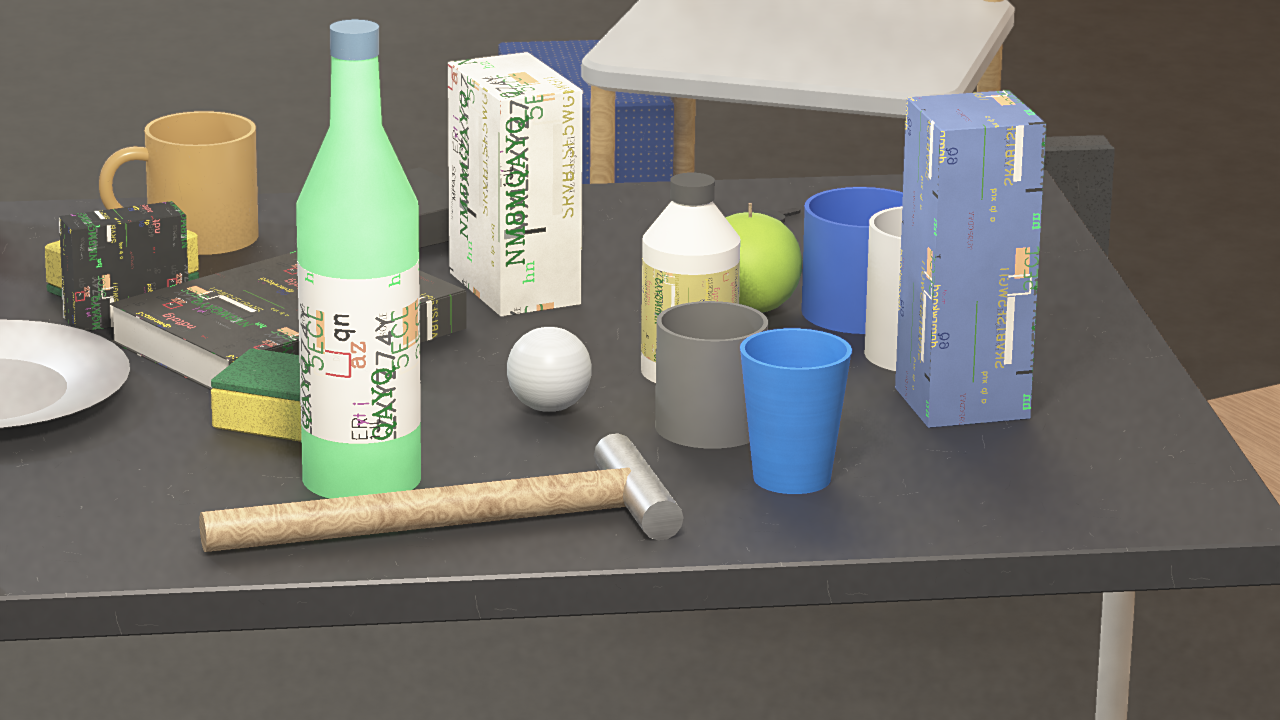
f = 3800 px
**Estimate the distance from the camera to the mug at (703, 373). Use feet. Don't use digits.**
Eight feet

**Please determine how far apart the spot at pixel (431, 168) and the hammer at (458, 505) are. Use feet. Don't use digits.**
Ten feet

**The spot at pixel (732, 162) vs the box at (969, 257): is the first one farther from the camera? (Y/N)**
Y

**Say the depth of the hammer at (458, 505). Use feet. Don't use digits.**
Eight feet

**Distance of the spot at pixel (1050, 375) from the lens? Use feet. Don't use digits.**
Nine feet

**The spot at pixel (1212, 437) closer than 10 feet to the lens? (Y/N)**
Y

